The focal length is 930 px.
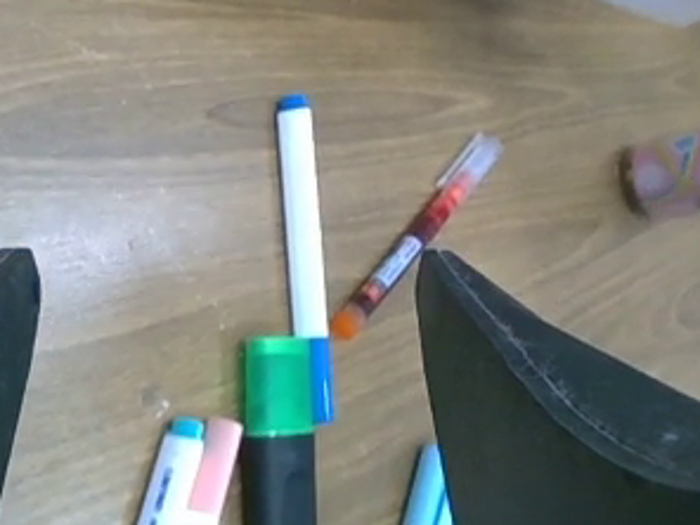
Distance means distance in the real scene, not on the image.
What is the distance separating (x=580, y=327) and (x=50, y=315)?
11.87 inches

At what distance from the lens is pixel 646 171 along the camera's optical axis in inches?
21.32

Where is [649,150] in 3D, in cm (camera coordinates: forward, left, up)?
(54.6, -17.1, 6.6)

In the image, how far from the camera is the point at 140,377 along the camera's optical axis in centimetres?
29.6

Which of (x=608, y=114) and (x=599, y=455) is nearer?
(x=599, y=455)

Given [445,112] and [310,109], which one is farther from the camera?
[445,112]

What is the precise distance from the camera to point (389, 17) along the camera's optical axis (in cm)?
42.1

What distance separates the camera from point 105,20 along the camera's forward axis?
1.001 ft

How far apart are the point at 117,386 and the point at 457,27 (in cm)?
26.4

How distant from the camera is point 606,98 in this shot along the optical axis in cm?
56.1

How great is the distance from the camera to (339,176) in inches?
14.92

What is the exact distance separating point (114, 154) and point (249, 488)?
4.68 inches

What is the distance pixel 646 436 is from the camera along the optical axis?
0.080 meters

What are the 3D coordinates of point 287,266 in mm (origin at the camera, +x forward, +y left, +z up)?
(350, 24, -1)

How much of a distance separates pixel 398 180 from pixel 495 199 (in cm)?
7.3

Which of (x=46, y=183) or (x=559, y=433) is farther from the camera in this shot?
(x=46, y=183)

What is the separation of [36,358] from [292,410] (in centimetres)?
9.0

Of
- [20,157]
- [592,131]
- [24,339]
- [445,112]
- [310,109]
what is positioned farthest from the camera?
[592,131]

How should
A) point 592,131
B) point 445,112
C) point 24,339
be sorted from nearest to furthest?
point 24,339
point 445,112
point 592,131

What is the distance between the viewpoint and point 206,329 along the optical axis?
0.318 m

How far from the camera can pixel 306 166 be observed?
0.352 m

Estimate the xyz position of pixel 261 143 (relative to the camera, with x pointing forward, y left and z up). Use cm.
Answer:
(35.0, 3.4, 4.6)
